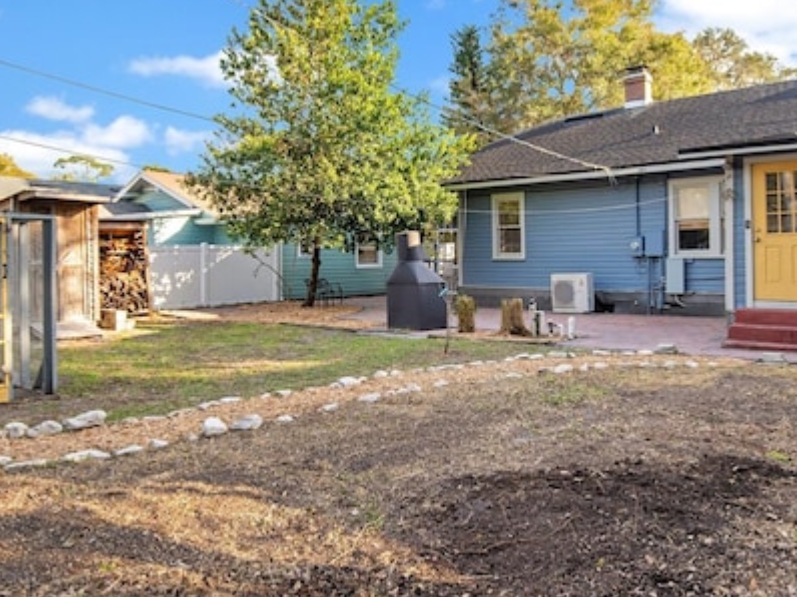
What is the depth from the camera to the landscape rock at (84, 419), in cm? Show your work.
Opposite edges: (62, 423), (107, 415)
Real size across the line of sight ≈ 39.1 cm
Apparent size = sqrt((107 - 62)^2 + (423 - 415)^2) = 46 px
Focal length ≈ 700 px
Distance = focal length * real size / apparent size = 700 * 39.1 / 46 = 595.0 cm
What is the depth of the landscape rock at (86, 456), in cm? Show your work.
Opposite edges: (62, 458), (110, 453)
Real size across the line of sight ≈ 31.6 cm
Apparent size = sqrt((110 - 62)^2 + (458 - 453)^2) = 48 px
Distance = focal length * real size / apparent size = 700 * 31.6 / 48 = 460.8 cm
